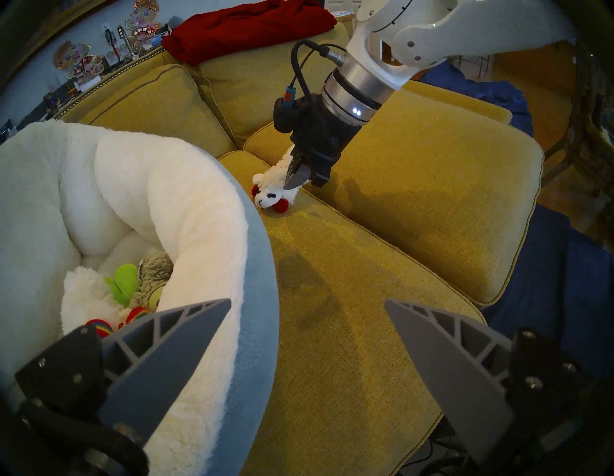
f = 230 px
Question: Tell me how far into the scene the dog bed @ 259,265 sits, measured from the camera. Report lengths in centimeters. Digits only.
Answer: 18.1

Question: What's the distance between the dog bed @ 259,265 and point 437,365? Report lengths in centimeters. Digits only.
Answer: 13.8

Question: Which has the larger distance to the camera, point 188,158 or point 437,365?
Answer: point 188,158

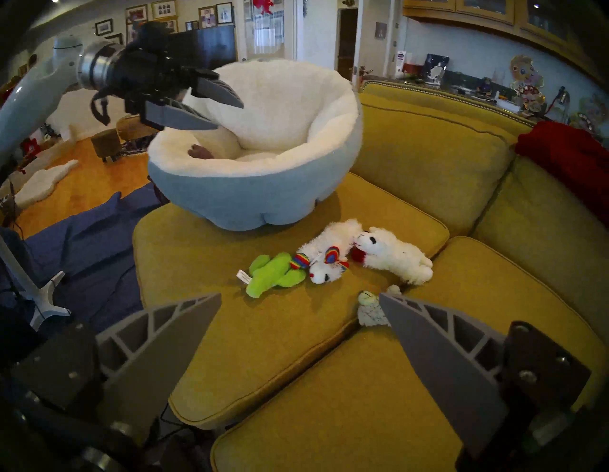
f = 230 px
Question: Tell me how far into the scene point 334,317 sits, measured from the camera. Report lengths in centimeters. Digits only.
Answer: 39.7

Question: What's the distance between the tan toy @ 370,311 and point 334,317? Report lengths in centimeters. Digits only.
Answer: 6.5

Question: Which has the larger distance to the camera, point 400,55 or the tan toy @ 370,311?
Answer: point 400,55

